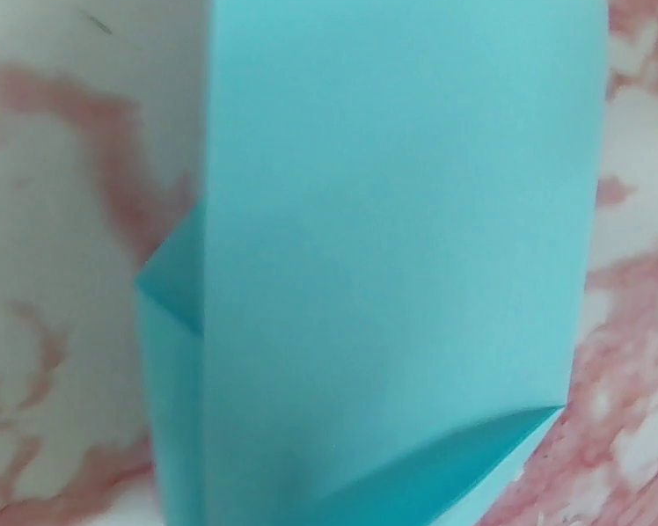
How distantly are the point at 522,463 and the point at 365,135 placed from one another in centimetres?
8.8

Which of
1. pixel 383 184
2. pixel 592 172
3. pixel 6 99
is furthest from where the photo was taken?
pixel 592 172

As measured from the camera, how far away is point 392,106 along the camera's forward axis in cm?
10.8

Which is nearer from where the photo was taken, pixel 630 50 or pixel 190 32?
pixel 190 32

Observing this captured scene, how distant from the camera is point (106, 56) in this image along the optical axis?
0.092 meters

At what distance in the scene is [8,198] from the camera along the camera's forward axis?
0.089m

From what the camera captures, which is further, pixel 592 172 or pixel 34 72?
pixel 592 172

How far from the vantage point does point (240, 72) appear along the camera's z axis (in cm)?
9.9

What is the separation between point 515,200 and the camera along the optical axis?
12.2cm

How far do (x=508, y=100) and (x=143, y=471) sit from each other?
0.105 metres

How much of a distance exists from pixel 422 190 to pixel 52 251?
0.224ft

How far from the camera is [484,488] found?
130 millimetres

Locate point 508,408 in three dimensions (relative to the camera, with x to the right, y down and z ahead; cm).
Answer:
(4.2, 3.2, 12.9)

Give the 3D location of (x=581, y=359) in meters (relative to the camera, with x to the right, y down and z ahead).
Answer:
(0.064, 0.022, 0.138)

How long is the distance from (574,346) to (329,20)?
9.4 cm

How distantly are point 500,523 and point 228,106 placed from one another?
0.117 meters

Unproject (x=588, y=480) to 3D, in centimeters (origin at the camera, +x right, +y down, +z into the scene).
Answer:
(7.5, 5.8, 14.7)

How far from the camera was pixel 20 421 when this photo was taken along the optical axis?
94 millimetres

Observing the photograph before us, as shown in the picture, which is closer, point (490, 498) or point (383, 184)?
point (383, 184)

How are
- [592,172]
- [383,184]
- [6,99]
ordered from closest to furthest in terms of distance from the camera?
[6,99] → [383,184] → [592,172]

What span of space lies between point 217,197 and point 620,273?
0.338 ft

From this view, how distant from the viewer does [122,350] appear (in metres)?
0.100

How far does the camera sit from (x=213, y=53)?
0.319 ft
